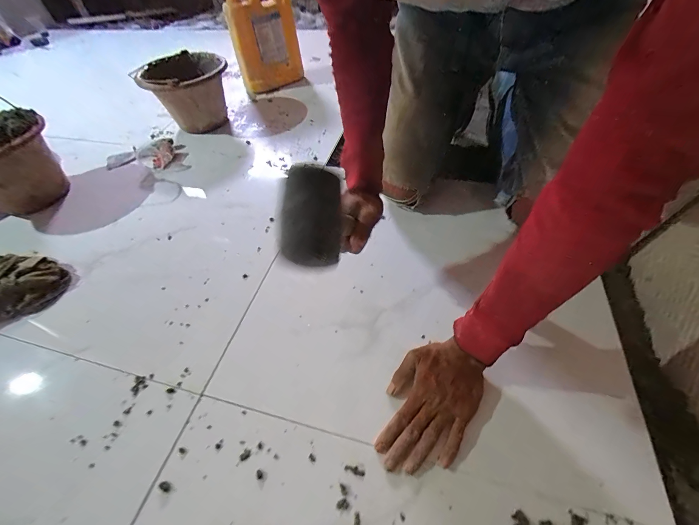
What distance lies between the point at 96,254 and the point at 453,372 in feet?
2.413

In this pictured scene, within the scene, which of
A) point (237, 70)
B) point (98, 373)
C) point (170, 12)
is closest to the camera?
point (98, 373)

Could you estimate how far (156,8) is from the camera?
2.049 m

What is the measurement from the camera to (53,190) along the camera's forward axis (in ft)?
2.834

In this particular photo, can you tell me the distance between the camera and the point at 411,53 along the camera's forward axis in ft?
1.639

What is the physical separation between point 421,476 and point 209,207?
0.692 m

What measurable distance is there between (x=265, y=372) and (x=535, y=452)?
1.245 feet

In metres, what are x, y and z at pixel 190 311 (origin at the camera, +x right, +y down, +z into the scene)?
(-0.287, 0.089, 0.541)

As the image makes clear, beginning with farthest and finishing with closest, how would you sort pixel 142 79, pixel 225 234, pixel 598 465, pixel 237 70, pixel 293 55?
1. pixel 237 70
2. pixel 293 55
3. pixel 142 79
4. pixel 225 234
5. pixel 598 465

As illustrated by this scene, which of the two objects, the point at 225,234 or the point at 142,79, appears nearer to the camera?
the point at 225,234

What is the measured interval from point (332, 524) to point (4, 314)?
66.7cm

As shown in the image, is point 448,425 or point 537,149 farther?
point 537,149

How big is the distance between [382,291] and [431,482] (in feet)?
0.930

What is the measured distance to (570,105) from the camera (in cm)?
44.4

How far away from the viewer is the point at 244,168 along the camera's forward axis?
2.691ft

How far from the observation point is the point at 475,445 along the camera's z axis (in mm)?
385

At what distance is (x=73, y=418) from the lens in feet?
1.428

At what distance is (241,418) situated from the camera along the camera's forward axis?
42.5cm

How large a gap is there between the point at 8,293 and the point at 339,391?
63.3 cm

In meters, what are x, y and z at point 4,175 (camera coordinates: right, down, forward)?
(-0.786, -0.198, 0.681)

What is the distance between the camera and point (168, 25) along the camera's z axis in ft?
6.684

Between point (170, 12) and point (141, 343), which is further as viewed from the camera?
point (170, 12)

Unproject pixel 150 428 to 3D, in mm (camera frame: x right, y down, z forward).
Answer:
(-285, 237, 428)
